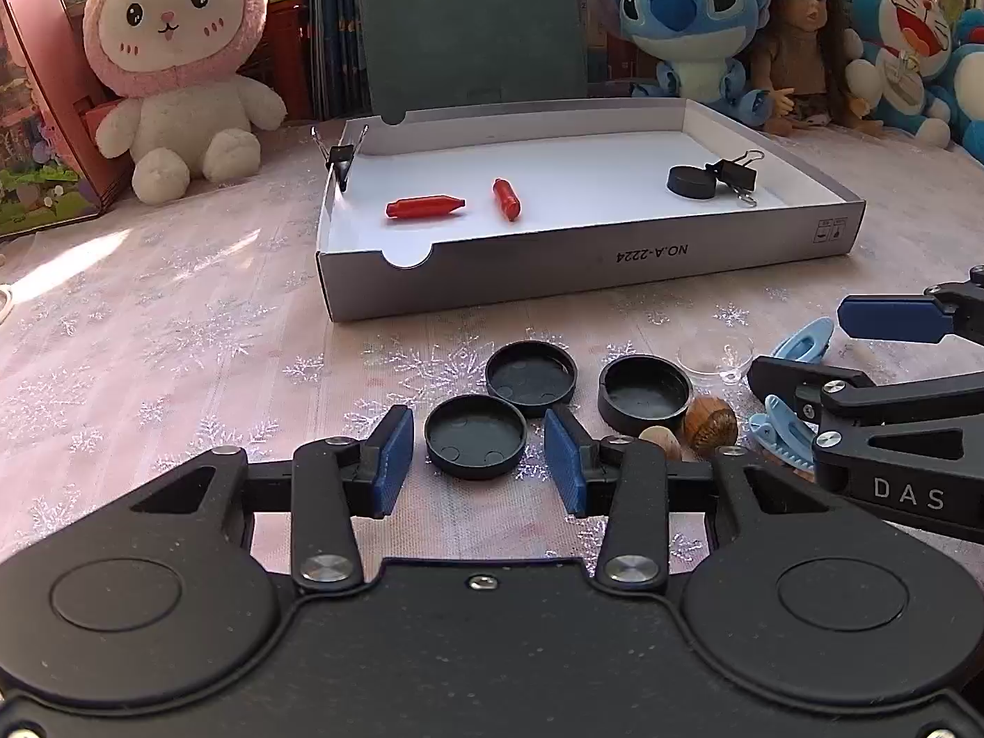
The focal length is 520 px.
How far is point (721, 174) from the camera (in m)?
0.319
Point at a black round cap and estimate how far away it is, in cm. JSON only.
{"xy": [476, 434], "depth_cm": 16.8}
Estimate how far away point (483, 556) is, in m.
0.134
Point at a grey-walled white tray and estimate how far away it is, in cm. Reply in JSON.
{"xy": [591, 260], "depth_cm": 22.6}
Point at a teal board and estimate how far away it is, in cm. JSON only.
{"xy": [472, 41], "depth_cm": 45.5}
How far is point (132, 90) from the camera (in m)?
0.336
